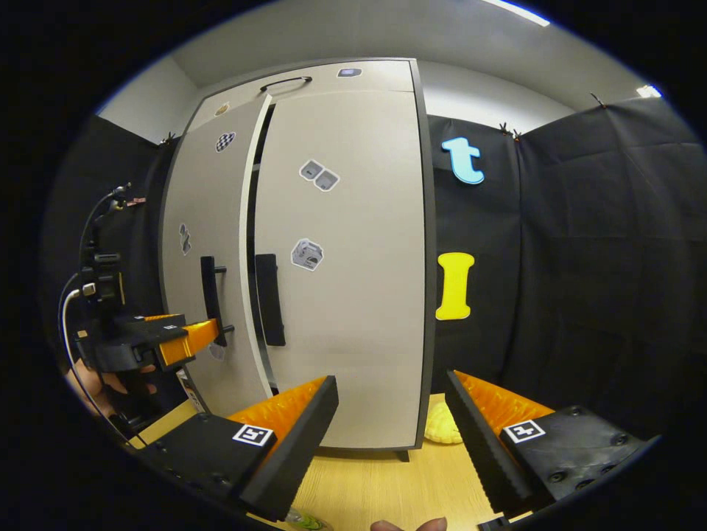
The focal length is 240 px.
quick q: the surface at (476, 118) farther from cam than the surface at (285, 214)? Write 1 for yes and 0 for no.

1

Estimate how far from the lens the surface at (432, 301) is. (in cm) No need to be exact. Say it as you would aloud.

Thirty-three centimetres

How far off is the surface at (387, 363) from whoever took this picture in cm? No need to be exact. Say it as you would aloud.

Thirty-four centimetres

